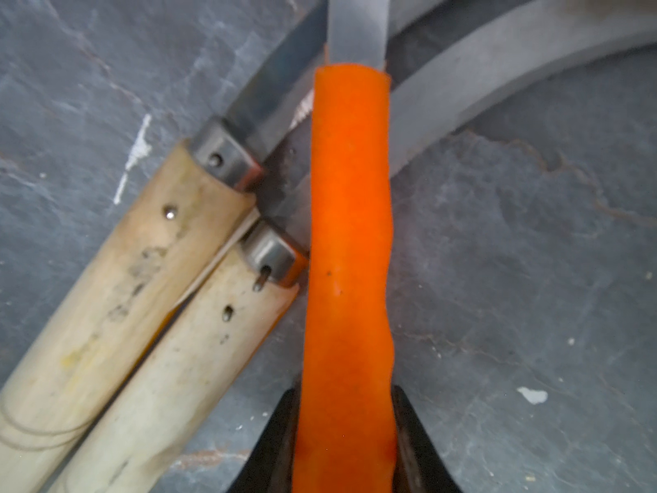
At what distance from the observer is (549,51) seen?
0.064m

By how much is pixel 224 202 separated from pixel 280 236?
1.4 centimetres

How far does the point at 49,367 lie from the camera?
0.070 meters

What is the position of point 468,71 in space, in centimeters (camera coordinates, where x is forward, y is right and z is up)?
(6.7, 3.5, 4.1)

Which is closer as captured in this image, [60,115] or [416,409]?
[60,115]

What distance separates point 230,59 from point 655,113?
11.4 centimetres

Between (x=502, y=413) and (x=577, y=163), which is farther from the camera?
(x=502, y=413)

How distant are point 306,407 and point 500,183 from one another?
7.7cm

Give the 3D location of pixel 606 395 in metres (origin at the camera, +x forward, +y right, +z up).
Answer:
(0.093, 0.100, -0.050)

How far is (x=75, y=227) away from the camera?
8.4cm

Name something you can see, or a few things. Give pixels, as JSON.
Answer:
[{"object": "small sickle", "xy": [349, 234]}]

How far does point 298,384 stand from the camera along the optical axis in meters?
0.096

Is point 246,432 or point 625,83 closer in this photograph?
point 625,83

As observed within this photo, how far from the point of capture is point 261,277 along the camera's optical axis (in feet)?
0.218

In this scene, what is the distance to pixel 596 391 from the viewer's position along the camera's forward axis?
0.305 ft

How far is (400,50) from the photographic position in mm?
68

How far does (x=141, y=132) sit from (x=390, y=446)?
0.101 m

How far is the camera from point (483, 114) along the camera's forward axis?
0.072m
